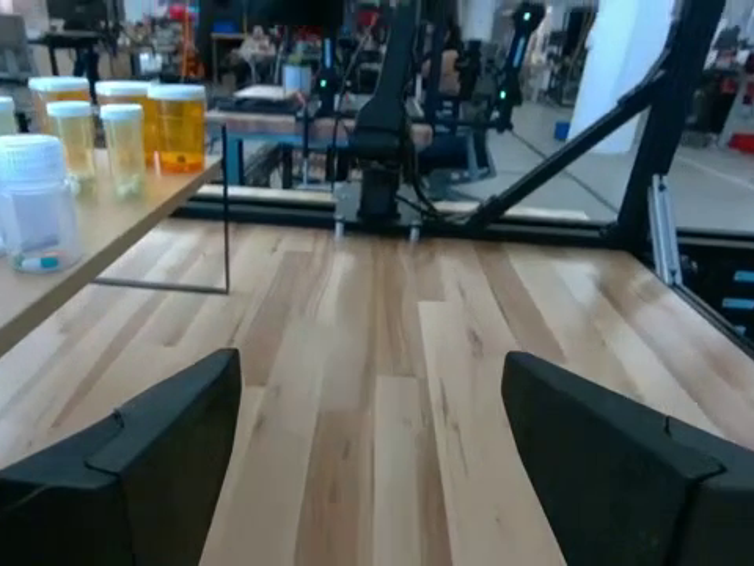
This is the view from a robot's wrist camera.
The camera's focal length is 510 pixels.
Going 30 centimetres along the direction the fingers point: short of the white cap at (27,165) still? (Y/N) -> N.
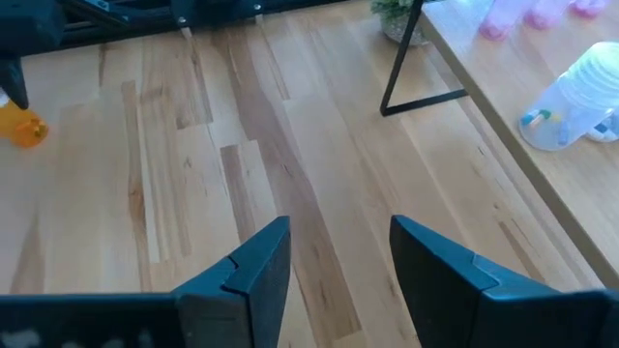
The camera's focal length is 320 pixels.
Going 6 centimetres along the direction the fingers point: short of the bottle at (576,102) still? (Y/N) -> Y.
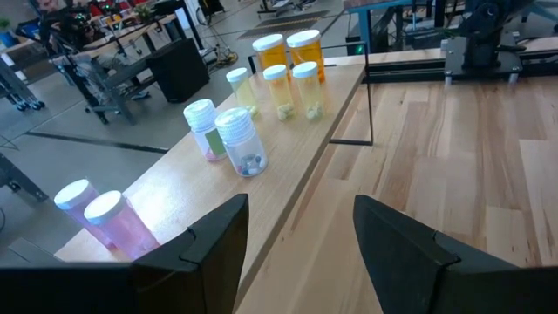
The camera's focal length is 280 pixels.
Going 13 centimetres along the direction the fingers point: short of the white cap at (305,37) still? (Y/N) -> Y.
